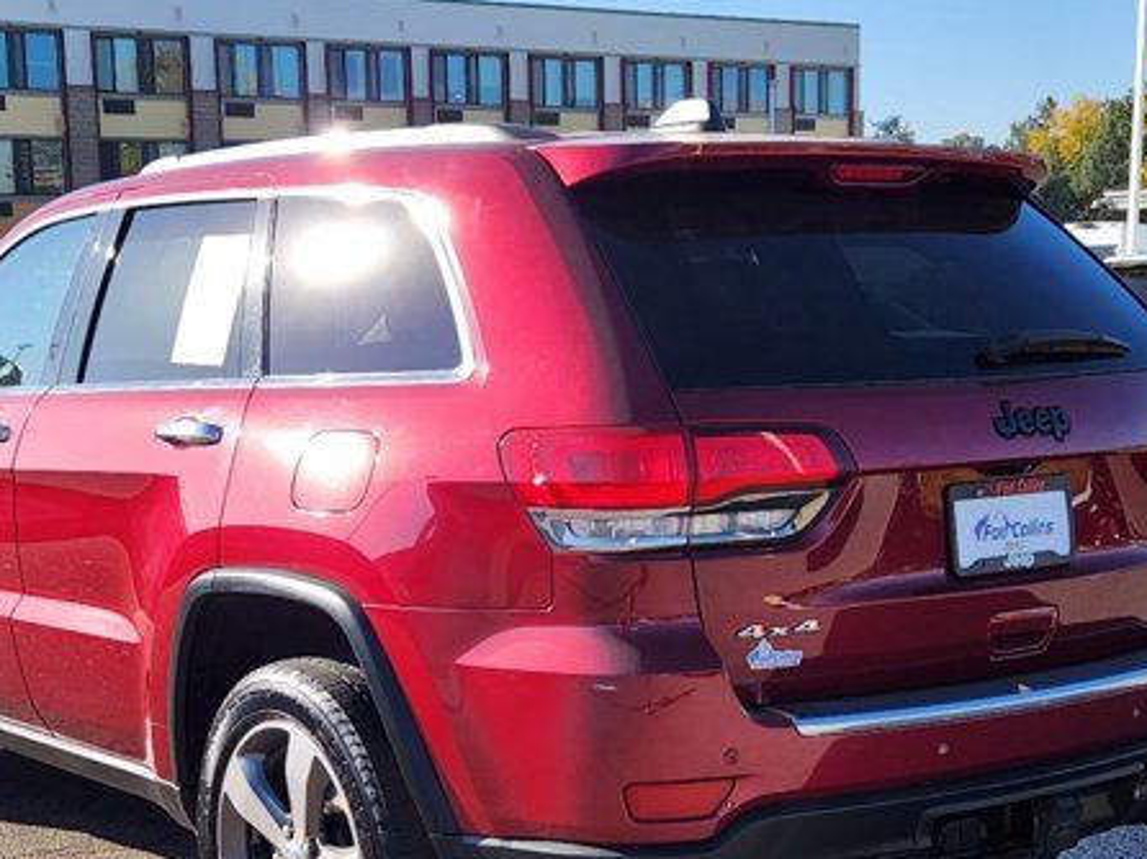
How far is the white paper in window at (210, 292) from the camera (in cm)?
403.5
